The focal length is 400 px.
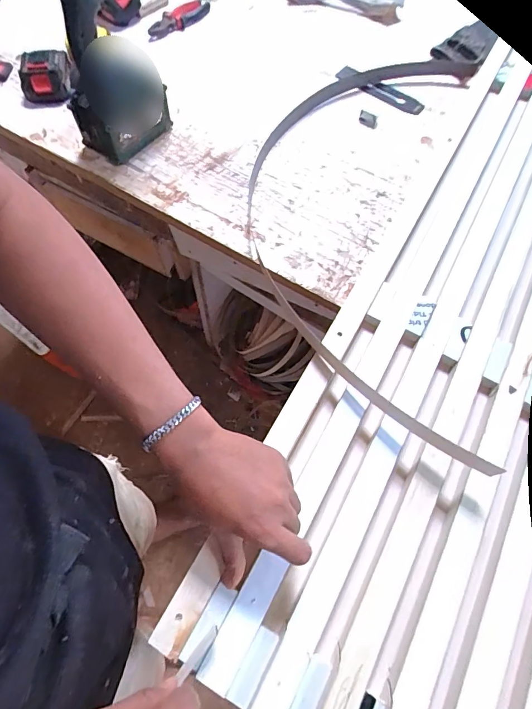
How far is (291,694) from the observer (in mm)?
339

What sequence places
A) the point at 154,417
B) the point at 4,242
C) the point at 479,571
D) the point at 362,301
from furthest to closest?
the point at 362,301 → the point at 479,571 → the point at 154,417 → the point at 4,242

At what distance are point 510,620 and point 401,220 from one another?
514mm

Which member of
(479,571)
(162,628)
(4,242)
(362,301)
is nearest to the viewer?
(4,242)

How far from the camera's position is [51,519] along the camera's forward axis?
0.270 meters

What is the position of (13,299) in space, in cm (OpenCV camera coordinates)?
(-19.0, -4.1, 30.1)

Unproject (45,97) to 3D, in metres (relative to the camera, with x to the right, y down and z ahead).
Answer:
(-0.408, -0.475, 0.739)

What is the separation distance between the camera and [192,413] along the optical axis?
332mm

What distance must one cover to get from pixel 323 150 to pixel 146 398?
1.845ft

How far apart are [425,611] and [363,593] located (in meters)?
0.060

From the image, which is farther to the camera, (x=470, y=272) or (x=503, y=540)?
(x=470, y=272)

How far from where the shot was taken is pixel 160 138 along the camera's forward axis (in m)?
0.696

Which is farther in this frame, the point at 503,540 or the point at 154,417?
the point at 503,540

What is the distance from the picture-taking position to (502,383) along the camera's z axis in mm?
467

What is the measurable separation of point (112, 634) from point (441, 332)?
0.458m

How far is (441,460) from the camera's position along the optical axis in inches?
16.74

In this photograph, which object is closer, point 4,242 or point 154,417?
point 4,242

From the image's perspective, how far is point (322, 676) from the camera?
13.67 inches

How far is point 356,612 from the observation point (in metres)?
0.376

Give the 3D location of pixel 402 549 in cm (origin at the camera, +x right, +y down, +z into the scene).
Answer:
(13.9, 19.7, 40.5)

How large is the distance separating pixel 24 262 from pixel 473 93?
2.763 feet

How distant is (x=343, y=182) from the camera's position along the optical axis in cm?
66.4

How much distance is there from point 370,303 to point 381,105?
450mm
